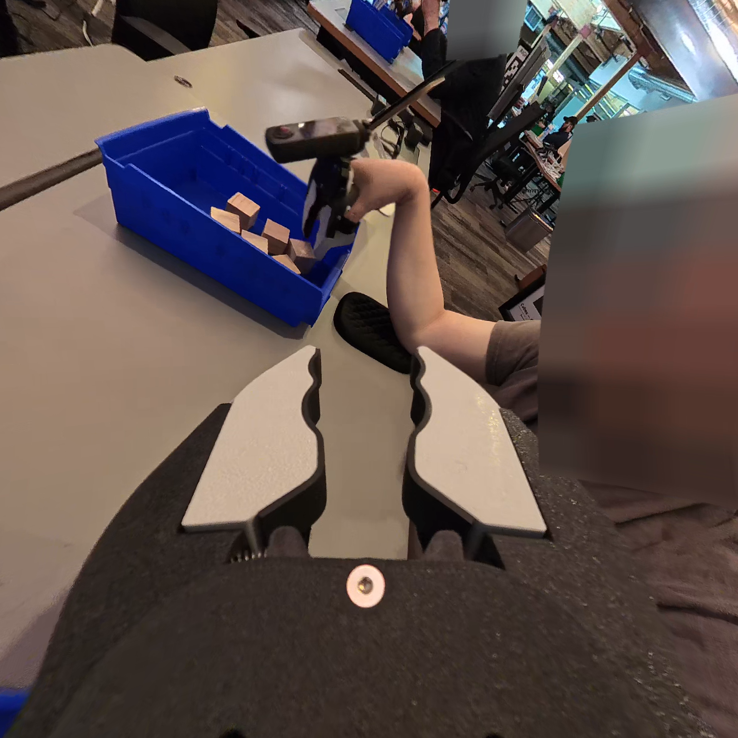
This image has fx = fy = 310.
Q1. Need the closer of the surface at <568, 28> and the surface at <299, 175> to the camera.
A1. surface at <299, 175>

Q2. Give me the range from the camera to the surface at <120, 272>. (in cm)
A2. 37.6

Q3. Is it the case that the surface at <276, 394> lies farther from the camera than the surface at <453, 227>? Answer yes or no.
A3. no

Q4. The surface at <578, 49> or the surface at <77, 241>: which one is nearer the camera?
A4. surface at <77, 241>

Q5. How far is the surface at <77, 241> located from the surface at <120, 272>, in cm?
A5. 5.5

